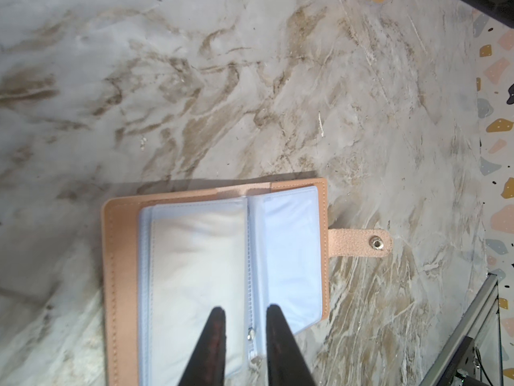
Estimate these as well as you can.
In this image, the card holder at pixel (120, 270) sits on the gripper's left.
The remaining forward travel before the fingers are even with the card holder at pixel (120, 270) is 30 mm.
